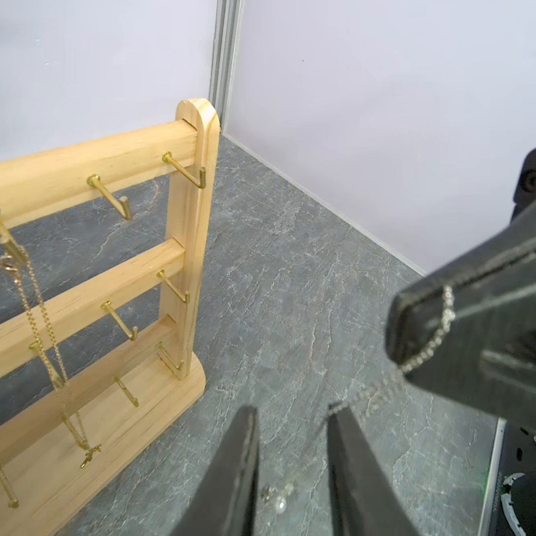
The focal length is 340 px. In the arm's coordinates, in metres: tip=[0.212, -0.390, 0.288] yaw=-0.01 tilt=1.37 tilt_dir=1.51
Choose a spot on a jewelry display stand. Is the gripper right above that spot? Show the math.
Jewelry display stand: at (12, 484)
Going straight down, the gripper lands: below the image
Gap right in the image ≈ -0.159 m
Gap up in the image ≈ 0.047 m
Image right, in the arm's axes = (cos(yaw), sin(yaw)) = (cos(-0.01), sin(-0.01)) = (1.000, -0.010)
Image up, in the arm's axes = (-sin(yaw), cos(yaw)) = (0.010, 1.000)
Move = gap right × image right + gap up × image up = -0.159 × (1.000, -0.010) + 0.047 × (0.010, 1.000) = (-0.159, 0.049) m
Goal = tip + move = (0.212, -0.390) + (-0.159, 0.049) = (0.053, -0.341) m
Distance to move = √((-0.159)² + 0.049²) = 0.166 m
Lined up (within 0.02 m)? 0.166 ≥ 0.02, so no
